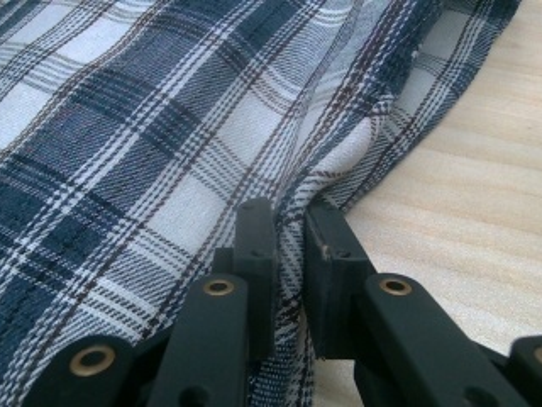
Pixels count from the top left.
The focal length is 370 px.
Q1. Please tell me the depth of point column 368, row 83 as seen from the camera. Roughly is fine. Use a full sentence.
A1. The distance between the lens and point column 368, row 83 is 10 cm.

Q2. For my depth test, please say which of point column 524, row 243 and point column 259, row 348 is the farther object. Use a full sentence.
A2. Measured from the camera, the farther of point column 524, row 243 and point column 259, row 348 is point column 524, row 243.

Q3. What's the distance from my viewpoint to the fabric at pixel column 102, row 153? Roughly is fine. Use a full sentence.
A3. Seen from the camera, the fabric at pixel column 102, row 153 lies at a depth of 10 cm.

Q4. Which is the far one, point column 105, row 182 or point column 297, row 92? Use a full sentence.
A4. Depth comparison of point column 105, row 182 and point column 297, row 92: the farther is point column 297, row 92.

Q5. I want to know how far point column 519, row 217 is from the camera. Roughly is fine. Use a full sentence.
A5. The distance between the lens and point column 519, row 217 is 11 cm.

